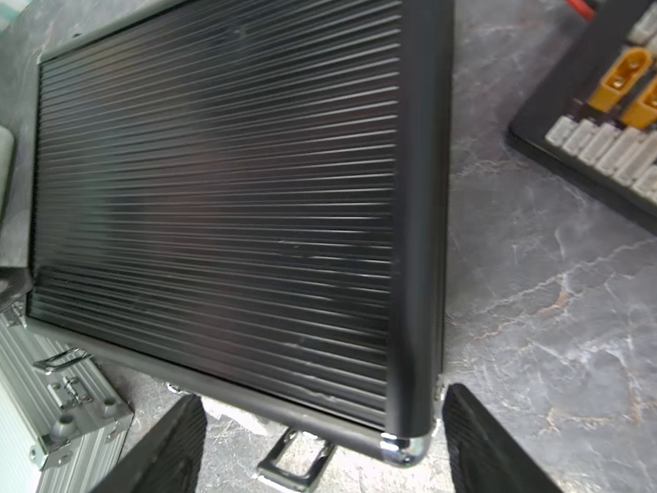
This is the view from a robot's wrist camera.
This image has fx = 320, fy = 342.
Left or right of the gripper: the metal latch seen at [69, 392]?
left

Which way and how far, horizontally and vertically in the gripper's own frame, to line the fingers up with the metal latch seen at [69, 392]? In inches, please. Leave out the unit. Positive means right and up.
[-8.3, -5.4]

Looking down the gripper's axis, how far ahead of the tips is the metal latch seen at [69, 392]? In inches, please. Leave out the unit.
4.7

